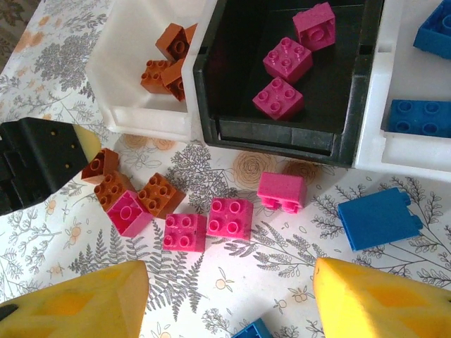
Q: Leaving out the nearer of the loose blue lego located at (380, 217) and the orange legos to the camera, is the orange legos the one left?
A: yes
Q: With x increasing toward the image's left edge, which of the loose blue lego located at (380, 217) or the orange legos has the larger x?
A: the orange legos
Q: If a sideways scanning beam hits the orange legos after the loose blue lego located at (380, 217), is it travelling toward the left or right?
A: left
